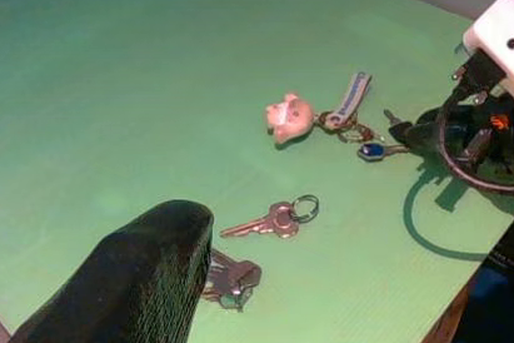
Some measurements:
[request] Hey, how wide's the pink figure charm? A rough figure will do. Use a full sentence.
[reply] A grasp on the pink figure charm requires a jaw opening of about 4 cm.
[request] How far does the pink figure charm lie from the point of view of this shot? A rough figure will do. Use a full sentence.
[reply] The pink figure charm is at a depth of 38 cm.
